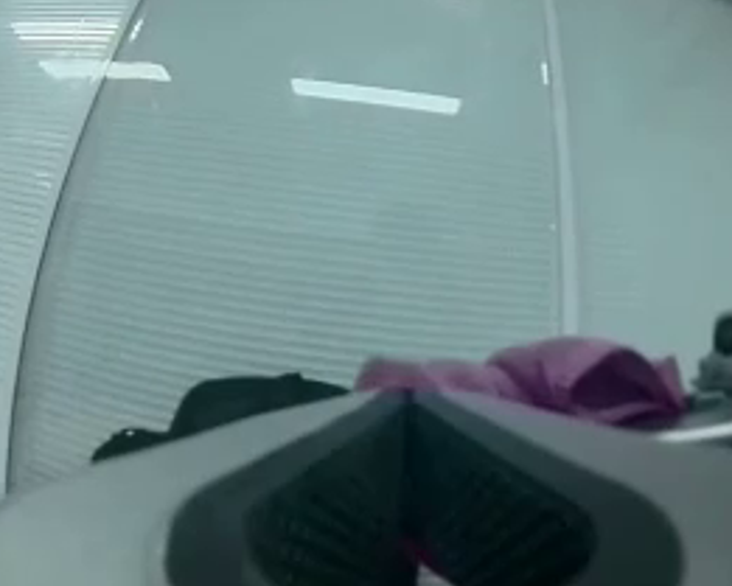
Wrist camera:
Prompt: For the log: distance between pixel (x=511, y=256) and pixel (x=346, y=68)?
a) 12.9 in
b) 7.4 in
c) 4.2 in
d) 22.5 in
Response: d)

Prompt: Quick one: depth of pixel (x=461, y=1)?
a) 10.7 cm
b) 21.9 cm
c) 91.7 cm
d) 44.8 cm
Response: c)

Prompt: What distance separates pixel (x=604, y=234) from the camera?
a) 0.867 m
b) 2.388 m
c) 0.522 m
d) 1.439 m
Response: a)

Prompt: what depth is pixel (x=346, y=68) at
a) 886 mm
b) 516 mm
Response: a)

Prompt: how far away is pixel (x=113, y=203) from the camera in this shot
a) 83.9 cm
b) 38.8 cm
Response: a)

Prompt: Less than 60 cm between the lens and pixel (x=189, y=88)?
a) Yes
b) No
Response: b)

